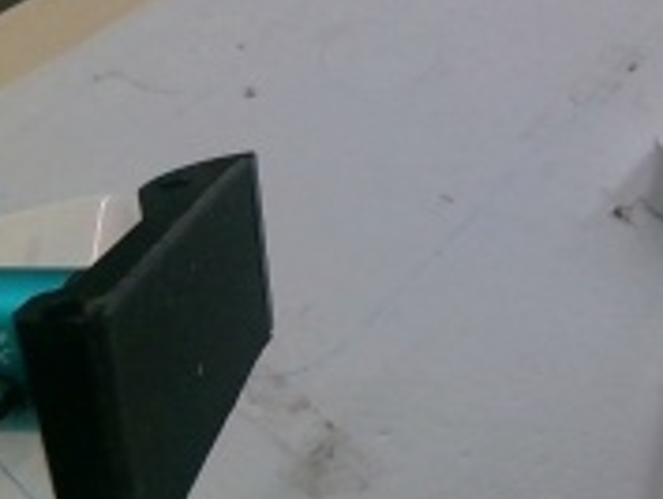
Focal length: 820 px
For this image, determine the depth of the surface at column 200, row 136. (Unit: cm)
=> 31.8
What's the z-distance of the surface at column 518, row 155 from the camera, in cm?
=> 27.7
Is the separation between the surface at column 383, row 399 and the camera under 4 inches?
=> no
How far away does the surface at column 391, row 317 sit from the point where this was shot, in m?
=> 0.245
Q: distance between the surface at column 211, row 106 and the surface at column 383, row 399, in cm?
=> 15.2
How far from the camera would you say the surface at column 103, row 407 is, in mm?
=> 74
